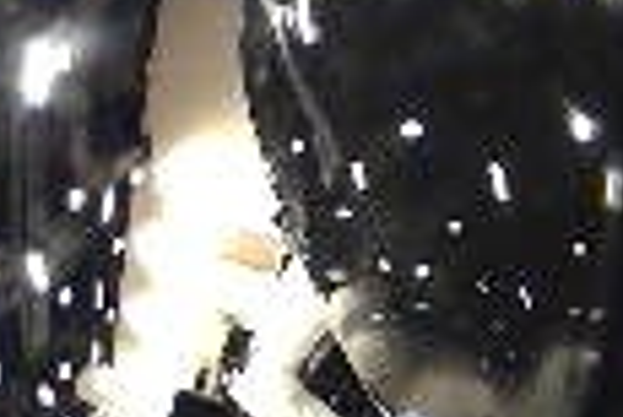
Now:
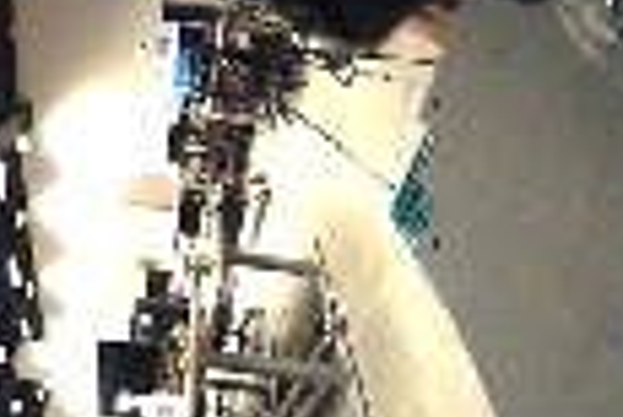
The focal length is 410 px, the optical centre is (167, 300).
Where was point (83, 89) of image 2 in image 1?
[204, 137]
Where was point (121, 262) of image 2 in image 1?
[205, 311]
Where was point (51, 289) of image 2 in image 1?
[129, 321]
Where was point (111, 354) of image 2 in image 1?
[185, 405]
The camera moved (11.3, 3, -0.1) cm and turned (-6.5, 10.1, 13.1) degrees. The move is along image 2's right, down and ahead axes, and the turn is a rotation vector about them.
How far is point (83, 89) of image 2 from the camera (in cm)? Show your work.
Same point in image 1: (204, 137)
Lens distortion: too large to triangulate
Estimated depth ~ 484.8 cm
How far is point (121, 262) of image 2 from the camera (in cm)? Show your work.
Same point in image 1: (205, 311)
Lens distortion: small
Without the rotation = (205, 311) rotated by (6.5, -10.1, -13.1) degrees = (129, 264)
Parallax in x = 129 - 121 = 8 px, too small to triangulate
Estimated depth ~ 632.0 cm
